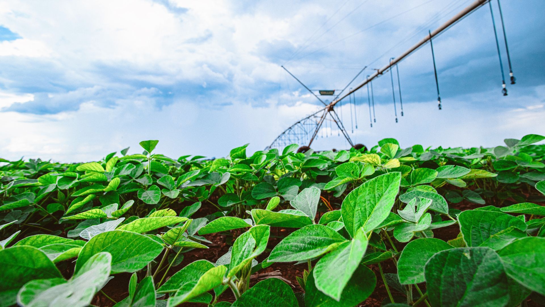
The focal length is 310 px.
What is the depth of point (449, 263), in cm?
22.9
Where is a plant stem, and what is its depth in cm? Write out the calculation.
Position in the image: (169, 266)
Edges: (157, 286), (181, 247)
Apparent size = √((181 − 157)² + (286 − 247)²) = 46 px
Real size ≈ 5.9 cm
Depth = focal length × real size / apparent size = 310 × 5.9 / 46 = 39.8 cm
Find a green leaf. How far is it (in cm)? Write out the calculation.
Position in the image: (121, 250)
Edges: (79, 253), (162, 250)
Apparent size = √((162 − 79)² + (253 − 250)²) = 83 px
Real size ≈ 6.7 cm
Depth = focal length × real size / apparent size = 310 × 6.7 / 83 = 25.0 cm
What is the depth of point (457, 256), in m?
0.23
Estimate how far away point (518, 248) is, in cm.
22.5
